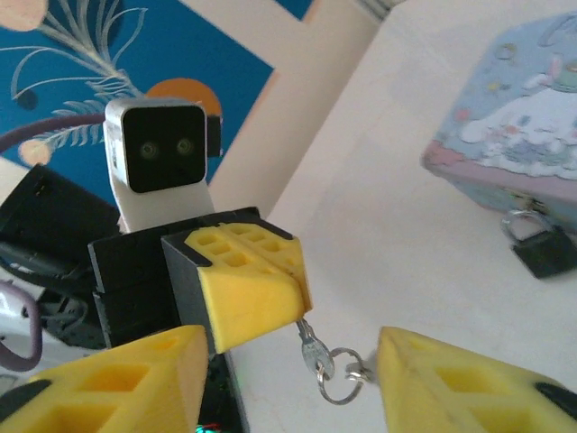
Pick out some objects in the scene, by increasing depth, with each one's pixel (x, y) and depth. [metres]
1. black padlock: [550, 252]; 0.229 m
2. blue cartoon tin box: [508, 141]; 0.231 m

